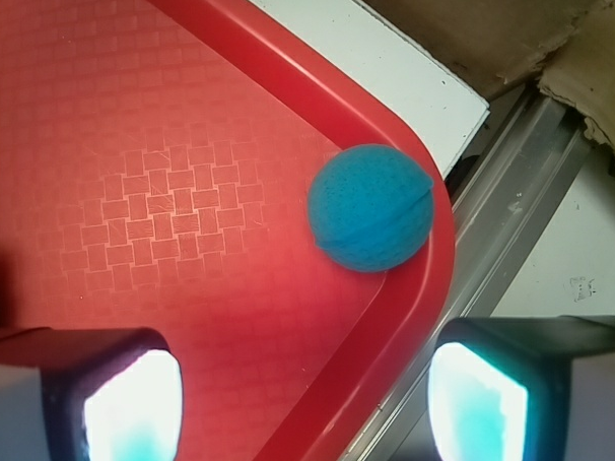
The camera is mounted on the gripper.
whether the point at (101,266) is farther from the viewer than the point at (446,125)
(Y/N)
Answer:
N.
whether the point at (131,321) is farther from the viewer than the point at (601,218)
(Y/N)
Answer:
N.
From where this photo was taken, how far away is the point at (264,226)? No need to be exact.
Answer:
About 13 centimetres.
